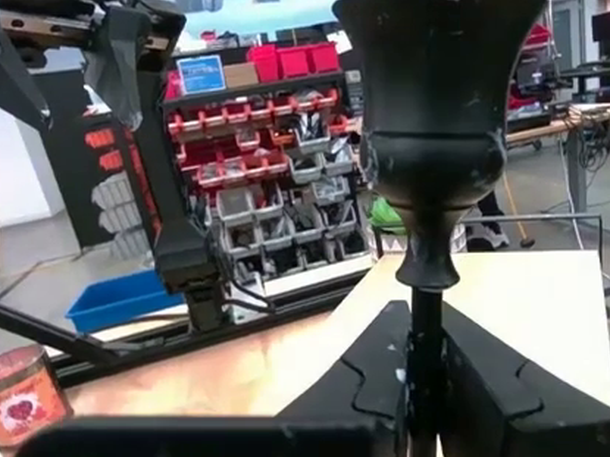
- The point at [305, 293] further away than the matte-black candle stick holder at [438, 105]? (yes/no)
= Yes.
- The point at [66, 268] and the point at [296, 246]: which of them is farther from the lens?
= point at [66, 268]
- I need to know which is nearer the camera, the point at [227, 231] or the point at [543, 400].
= point at [543, 400]
- how far away is the point at [324, 106] from the camera in this shot
(in m) Digits only.
= 2.33
- Tell me the distance between the camera and the point at [463, 259]. (in m) Digits only.
= 0.42
